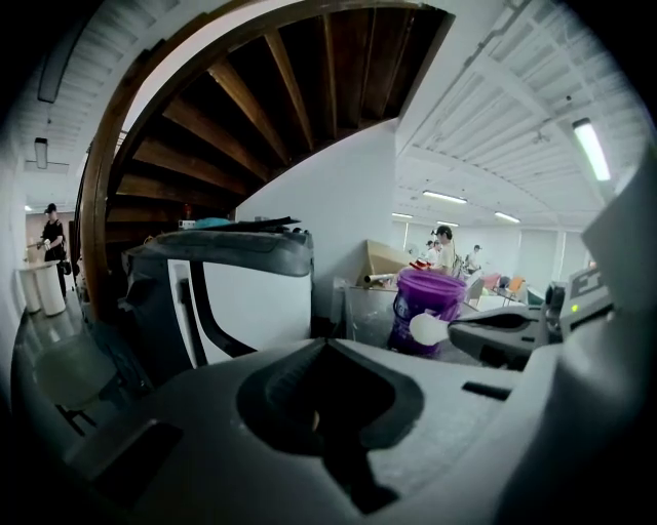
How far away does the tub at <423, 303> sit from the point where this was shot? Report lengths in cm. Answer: ~27.8 cm
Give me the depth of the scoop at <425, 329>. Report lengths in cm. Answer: ~17.8 cm
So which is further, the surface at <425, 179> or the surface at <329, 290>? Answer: the surface at <425, 179>
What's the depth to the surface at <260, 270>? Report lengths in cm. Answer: ~35.0 cm
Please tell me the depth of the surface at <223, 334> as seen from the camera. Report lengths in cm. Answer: ~34.1 cm
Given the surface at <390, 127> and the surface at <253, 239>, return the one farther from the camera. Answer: the surface at <390, 127>
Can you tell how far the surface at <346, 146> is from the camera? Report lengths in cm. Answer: ~136.3 cm
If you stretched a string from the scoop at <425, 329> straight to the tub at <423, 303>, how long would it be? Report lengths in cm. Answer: ~11.9 cm
